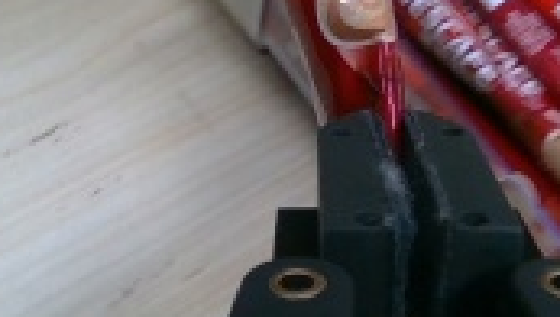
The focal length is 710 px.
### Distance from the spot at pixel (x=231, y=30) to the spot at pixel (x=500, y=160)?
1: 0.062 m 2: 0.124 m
2

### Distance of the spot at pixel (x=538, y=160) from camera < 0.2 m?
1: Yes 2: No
1

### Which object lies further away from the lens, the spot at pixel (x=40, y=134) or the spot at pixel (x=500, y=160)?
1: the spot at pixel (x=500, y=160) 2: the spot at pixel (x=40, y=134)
2

